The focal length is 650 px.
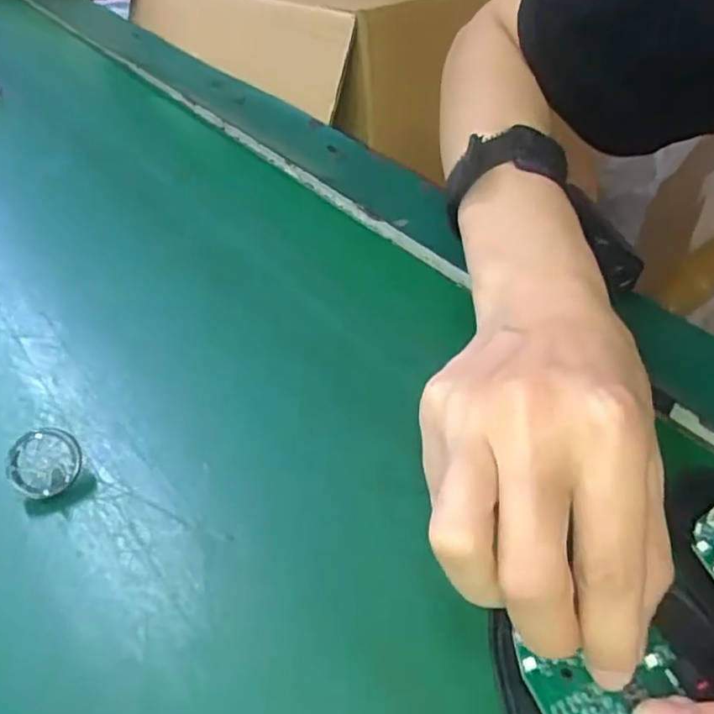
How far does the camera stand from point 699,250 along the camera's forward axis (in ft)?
6.190

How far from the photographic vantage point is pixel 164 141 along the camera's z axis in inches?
19.33

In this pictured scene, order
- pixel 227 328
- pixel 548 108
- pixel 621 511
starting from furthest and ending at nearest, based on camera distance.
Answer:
pixel 227 328 → pixel 548 108 → pixel 621 511

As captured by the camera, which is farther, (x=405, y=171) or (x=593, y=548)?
(x=405, y=171)

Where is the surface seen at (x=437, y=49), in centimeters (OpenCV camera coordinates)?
(7.2, -27.4, 55.1)

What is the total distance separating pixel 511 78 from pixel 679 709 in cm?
25.8

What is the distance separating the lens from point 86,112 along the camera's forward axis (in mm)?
553

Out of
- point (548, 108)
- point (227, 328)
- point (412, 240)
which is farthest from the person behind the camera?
point (227, 328)

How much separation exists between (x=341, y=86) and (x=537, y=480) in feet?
1.355

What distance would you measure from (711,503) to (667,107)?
173mm

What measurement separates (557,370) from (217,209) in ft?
0.980

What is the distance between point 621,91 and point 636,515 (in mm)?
208

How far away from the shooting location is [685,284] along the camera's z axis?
1929mm

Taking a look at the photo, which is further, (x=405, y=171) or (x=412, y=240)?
(x=405, y=171)

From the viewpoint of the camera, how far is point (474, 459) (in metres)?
0.179

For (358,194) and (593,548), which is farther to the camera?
(358,194)

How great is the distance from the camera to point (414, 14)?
20.23 inches

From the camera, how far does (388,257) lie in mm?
381

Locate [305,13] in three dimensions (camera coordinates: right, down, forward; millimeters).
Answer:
(-42, -284, 511)

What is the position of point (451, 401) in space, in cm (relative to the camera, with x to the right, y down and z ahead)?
(2.9, 1.3, 20.0)

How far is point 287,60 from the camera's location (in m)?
0.544

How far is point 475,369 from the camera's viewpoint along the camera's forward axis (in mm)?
206

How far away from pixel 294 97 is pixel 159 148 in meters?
0.152
